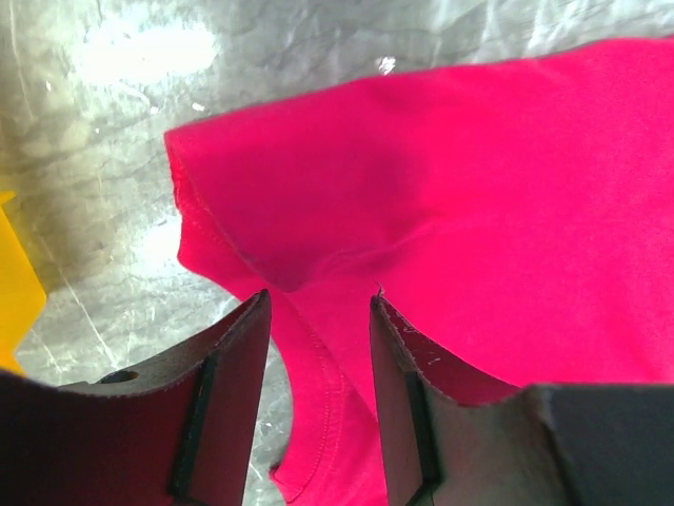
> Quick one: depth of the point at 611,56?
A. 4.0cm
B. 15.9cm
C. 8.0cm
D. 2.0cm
B
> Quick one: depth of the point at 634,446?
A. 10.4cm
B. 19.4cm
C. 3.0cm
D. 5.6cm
C
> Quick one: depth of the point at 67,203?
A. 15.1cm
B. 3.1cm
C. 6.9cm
A
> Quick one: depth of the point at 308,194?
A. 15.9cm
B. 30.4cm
A
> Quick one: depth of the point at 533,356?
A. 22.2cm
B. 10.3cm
A
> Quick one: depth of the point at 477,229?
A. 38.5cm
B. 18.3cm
B
